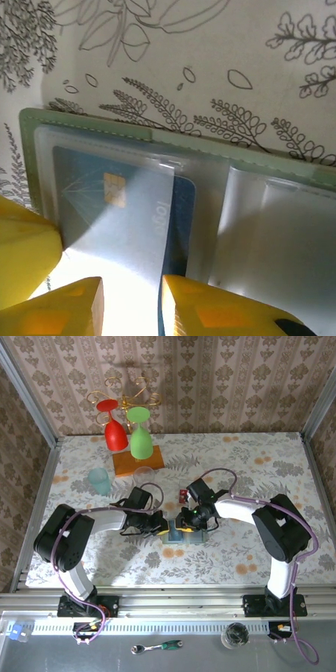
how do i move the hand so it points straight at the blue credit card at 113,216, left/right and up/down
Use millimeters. Left: 6 millimetres; up: 18 millimetres.
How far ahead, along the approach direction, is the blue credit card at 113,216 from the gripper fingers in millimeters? Around 15 millimetres.
